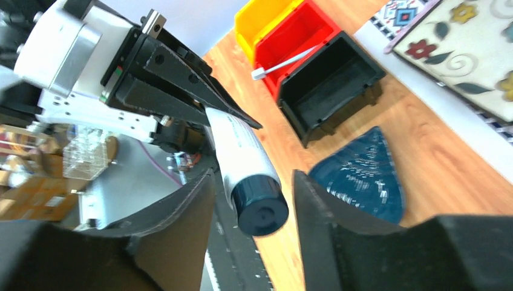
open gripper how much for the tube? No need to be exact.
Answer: 3 centimeters
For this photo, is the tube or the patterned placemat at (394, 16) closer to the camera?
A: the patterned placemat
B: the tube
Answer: B
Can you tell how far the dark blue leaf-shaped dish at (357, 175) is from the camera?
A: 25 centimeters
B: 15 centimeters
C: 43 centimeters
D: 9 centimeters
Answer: C
